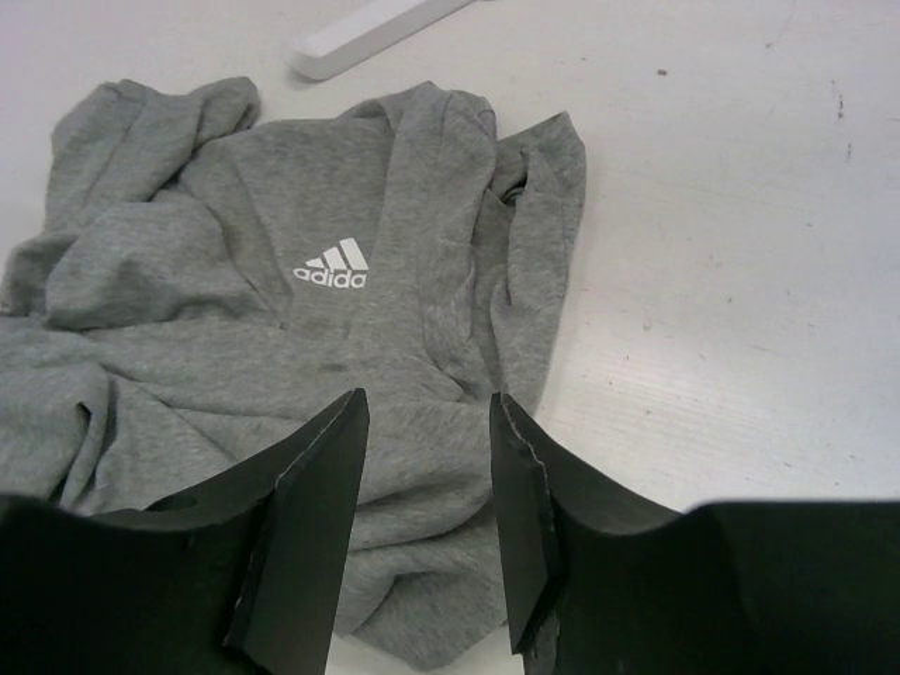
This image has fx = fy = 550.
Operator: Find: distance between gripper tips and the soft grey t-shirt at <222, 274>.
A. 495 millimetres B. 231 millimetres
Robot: B. 231 millimetres
